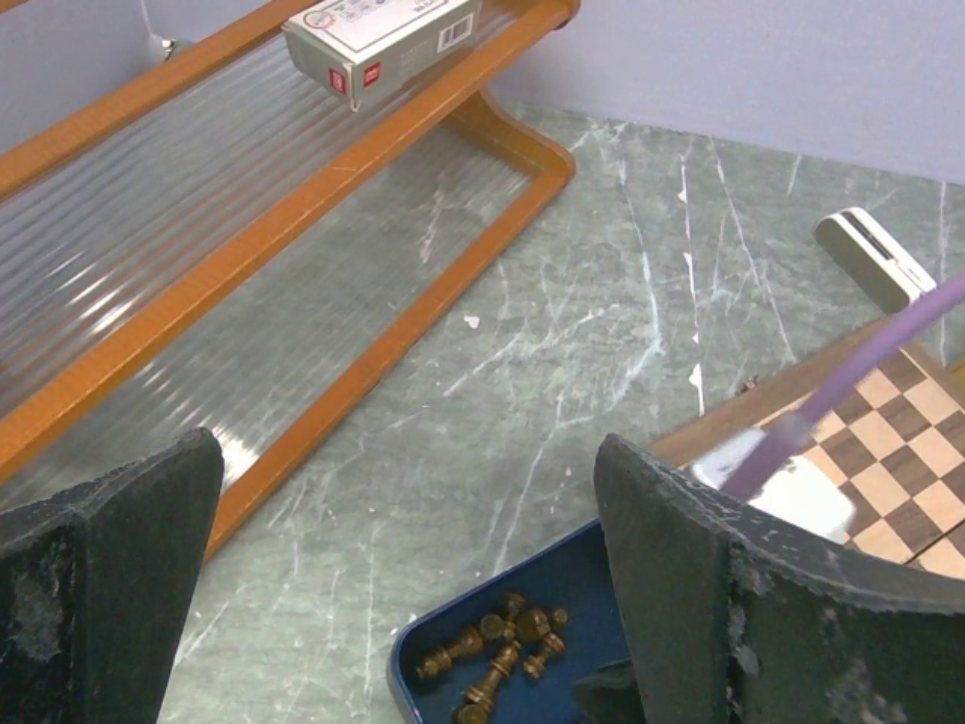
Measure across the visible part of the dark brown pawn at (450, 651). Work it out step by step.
True size ≈ 4.0 cm
Edges: (418, 669), (480, 635)
Apparent size = √((480 − 418)² + (669 − 635)²) = 71 px
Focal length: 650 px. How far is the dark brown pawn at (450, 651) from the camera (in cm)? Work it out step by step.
Depth = focal length × true size / apparent size = 650 × 4.0 / 71 = 36.6 cm
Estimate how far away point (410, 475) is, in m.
0.44
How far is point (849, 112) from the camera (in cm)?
61.0
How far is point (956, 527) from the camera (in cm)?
43.2
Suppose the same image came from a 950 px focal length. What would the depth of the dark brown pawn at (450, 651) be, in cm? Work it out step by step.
Depth = focal length × true size / apparent size = 950 × 4.0 / 71 = 53.5 cm
